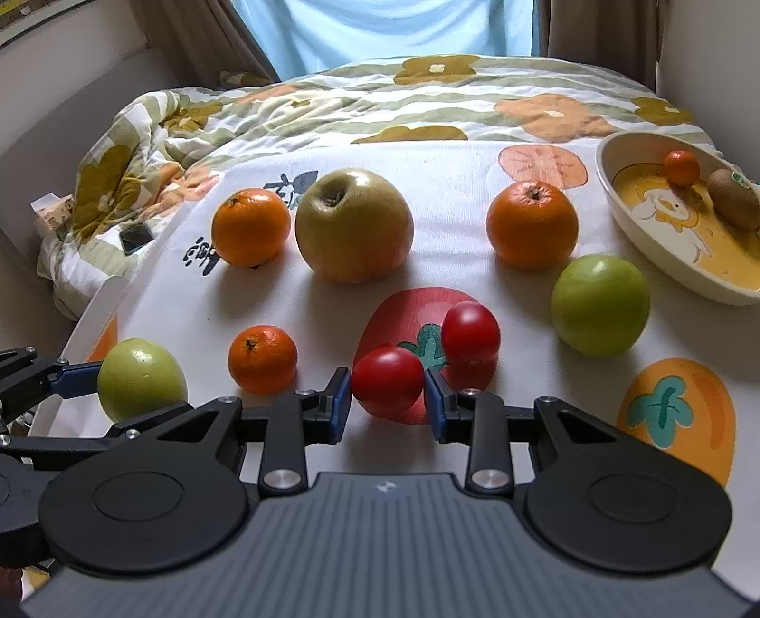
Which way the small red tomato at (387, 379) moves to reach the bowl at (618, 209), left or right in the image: right.
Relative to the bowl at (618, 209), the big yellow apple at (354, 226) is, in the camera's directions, 17.1 cm to the left, 1.8 cm down and 0.0 cm back.
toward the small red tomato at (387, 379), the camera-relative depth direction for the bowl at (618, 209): closer
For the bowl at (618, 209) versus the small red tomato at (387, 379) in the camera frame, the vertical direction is up.
